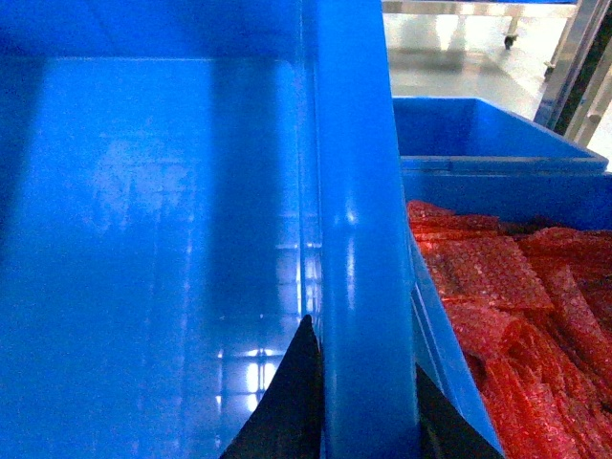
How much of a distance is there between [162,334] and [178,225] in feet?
0.221

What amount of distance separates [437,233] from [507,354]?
0.201 metres

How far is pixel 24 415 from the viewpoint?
0.662ft

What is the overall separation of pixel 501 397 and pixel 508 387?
11mm

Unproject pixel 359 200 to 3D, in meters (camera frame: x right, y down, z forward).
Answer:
(0.009, -0.007, 0.075)

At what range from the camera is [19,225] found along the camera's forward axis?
0.237m

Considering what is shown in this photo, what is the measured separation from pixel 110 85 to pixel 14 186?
0.307ft

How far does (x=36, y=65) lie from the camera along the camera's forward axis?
274 mm

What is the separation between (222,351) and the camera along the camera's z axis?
0.711 ft

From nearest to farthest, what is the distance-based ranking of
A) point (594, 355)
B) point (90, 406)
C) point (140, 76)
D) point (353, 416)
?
point (353, 416) < point (90, 406) < point (140, 76) < point (594, 355)

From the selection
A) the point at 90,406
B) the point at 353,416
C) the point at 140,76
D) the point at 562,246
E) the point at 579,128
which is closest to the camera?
the point at 353,416

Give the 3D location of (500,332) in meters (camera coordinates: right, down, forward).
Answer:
(0.174, 0.088, 0.353)

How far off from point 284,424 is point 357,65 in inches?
2.92

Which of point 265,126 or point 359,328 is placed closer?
point 359,328

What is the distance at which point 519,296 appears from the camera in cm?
42.5

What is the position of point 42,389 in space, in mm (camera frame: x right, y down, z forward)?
(-148, 84, 208)

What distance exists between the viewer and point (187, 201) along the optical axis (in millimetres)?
247

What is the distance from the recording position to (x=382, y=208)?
0.074m

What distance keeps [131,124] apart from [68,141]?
43 millimetres

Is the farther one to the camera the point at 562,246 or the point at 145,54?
the point at 562,246

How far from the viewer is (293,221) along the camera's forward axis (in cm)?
24.3

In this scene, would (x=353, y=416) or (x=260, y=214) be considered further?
(x=260, y=214)

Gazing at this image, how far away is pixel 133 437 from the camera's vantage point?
0.197 meters
